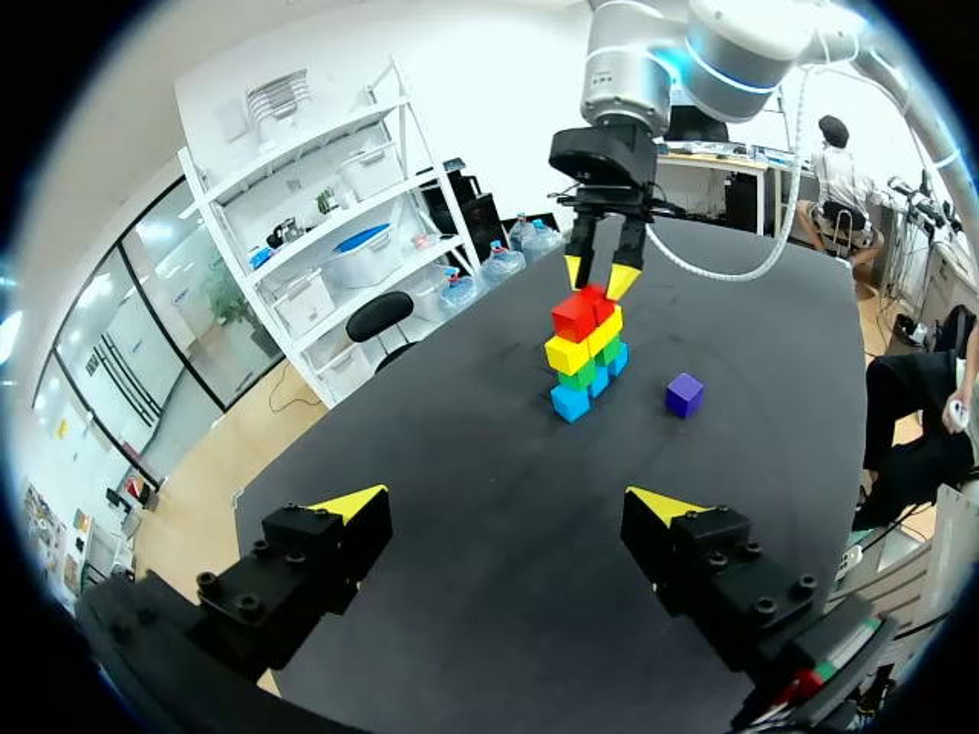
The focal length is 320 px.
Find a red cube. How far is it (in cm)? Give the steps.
Location: (572, 314)
Endpoints: (558, 334), (589, 303)
Apparent size = √((589 - 558)² + (334 - 303)²) = 44 px
Real size ≈ 4.3 cm
Distance = focal length · real size / apparent size = 320 · 4.3 / 44 = 31.3 cm
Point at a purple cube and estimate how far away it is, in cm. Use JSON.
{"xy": [684, 393], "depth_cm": 29.3}
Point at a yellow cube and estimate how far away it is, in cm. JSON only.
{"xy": [566, 355], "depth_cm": 30.4}
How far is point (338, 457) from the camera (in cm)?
41.3
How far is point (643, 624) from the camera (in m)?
0.177
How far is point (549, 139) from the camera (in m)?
2.295
